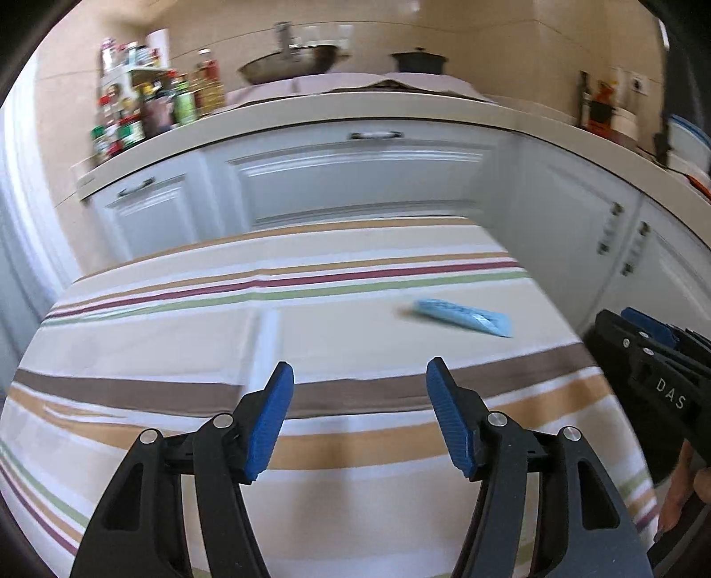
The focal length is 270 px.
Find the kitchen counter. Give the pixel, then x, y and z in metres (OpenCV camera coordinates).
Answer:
(356, 111), at (-0.007, -0.393, 0.477)

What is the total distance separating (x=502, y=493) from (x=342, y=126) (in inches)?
24.55

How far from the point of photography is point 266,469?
131mm

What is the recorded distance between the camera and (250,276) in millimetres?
274

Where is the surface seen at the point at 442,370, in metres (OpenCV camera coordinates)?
(0.034, 0.029, 0.106)

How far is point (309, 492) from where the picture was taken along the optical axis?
0.399ft

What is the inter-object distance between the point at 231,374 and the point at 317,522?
0.402ft

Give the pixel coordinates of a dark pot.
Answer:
[418, 60]

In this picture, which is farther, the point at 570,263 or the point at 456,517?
the point at 570,263

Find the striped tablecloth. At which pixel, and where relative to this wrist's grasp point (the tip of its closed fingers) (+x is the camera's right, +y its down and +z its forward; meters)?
[178, 338], offset (-0.166, 0.002, 0.079)

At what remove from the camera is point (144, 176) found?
1.475ft

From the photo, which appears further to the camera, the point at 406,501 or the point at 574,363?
the point at 574,363

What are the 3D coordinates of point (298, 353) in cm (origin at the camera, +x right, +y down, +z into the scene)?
(-4.6, 4.1, 19.9)

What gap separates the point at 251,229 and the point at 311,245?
40.5 centimetres

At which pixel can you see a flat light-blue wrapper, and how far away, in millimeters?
(465,315), 206 millimeters

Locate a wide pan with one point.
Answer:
(289, 67)

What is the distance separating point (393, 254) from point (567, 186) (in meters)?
0.521

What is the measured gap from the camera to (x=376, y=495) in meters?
0.121

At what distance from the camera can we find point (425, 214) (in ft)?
2.284

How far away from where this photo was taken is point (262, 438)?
7.7cm

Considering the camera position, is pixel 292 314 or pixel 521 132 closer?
pixel 292 314

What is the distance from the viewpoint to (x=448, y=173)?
2.032 feet
